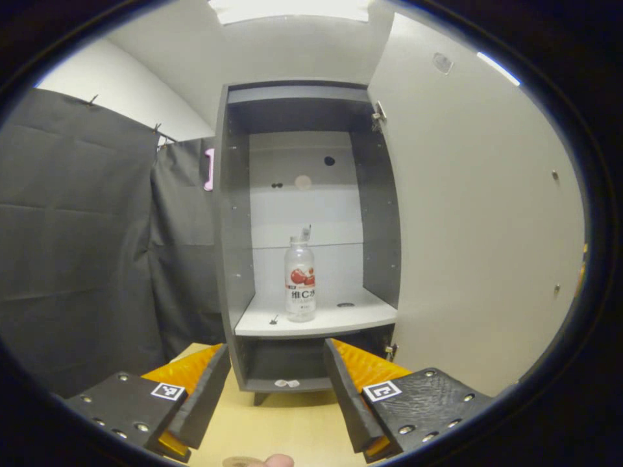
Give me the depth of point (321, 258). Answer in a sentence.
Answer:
The depth is 67.5 cm.
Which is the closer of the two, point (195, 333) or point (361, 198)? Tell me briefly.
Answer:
Point (361, 198), it seems.
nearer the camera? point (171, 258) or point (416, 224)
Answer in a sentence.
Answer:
The nearer one is point (416, 224).
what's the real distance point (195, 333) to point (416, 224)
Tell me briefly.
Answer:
Somewhere around 116.6 cm.
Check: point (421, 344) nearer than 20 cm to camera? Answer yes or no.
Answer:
no
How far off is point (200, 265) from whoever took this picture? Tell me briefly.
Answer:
Approximately 92.5 cm.
